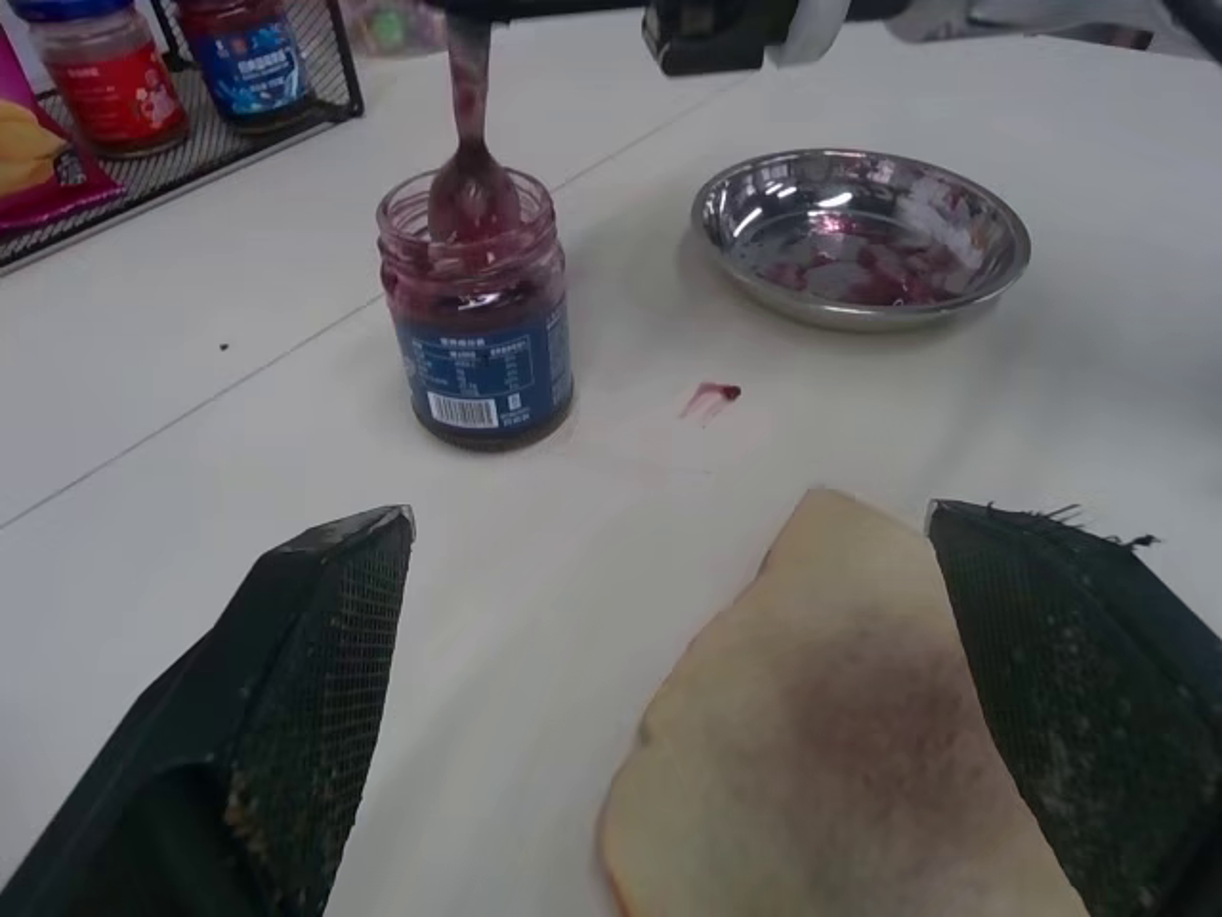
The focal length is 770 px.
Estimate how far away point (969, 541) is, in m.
0.092
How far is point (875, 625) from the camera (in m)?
0.202
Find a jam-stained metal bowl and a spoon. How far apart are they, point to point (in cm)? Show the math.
Jam-stained metal bowl: at (860, 230), depth ~ 35.9 cm
Spoon: at (463, 155), depth ~ 21.8 cm
Offset across the image ~ 16.3 cm
Depth offset = 35.9 - 21.8 = 14.1 cm
Straight-line distance = sqrt(offset across the image**2 + depth offset**2) = sqrt(16.3**2 + 14.1**2) = 21.6 cm
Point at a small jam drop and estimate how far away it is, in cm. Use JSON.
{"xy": [730, 394], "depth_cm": 28.7}
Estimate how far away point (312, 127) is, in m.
0.456
